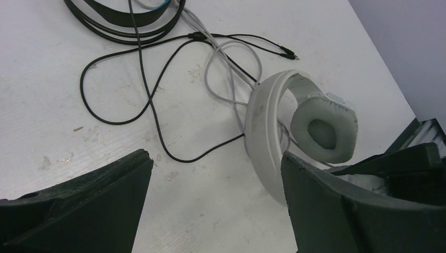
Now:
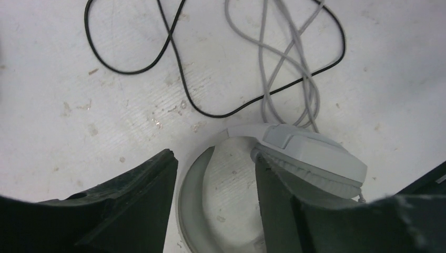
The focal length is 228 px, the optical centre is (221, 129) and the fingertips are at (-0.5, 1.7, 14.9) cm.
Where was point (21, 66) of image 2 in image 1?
[3, 122]
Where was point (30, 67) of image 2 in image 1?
[12, 124]
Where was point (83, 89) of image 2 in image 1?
[65, 144]
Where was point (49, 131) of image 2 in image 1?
[22, 185]
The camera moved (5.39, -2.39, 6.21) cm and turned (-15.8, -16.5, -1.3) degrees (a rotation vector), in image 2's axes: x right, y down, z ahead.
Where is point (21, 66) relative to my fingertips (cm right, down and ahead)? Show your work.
Same point in image 1: (3, 122)
Lens distortion: small
Corrected for the turn = (3, 122) rotated by (15.8, 16.5, 1.3) degrees = (98, 61)
Parallax in x = 98 - 21 = 77 px
Pixels from centre = 98 - 221 = -123 px
Depth = (focal length * move right - pixels from centre * move ahead) / parallax = (228 * 5.39 - (-123) * 6.21) / 77 = (1228.92 - (-763.83)) / 77 = 1992.75 / 77 = 25.9 cm
Right of the camera ≈ -23.0 cm
Down from the camera ≈ -7.2 cm
From the fingertips = (right, down, depth) - fingertips = (-23.0, -7.2, 25.9) - (-0.5, 1.7, 14.9) = (-22.5, -8.9, 11.0) cm
If I closed now, would that point be between the fingertips? no
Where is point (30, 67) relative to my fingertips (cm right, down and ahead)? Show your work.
Same point in image 1: (12, 124)
Lens distortion: small
Corrected for the turn = (12, 124) rotated by (15.8, 16.5, 1.3) degrees = (105, 62)
Parallax in x = 105 - 30 = 75 px
Pixels from centre = 105 - 221 = -116 px
Depth = (focal length * move right - pixels from centre * move ahead) / parallax = (228 * 5.39 - (-116) * 6.21) / 75 = (1228.92 - (-720.36)) / 75 = 1949.28 / 75 = 26.0 cm
Right of the camera ≈ -22.2 cm
Down from the camera ≈ -7.1 cm
From the fingertips = (right, down, depth) - fingertips = (-22.2, -7.1, 26.0) - (-0.5, 1.7, 14.9) = (-21.7, -8.8, 11.1) cm
If I closed now, would that point be between the fingertips? no
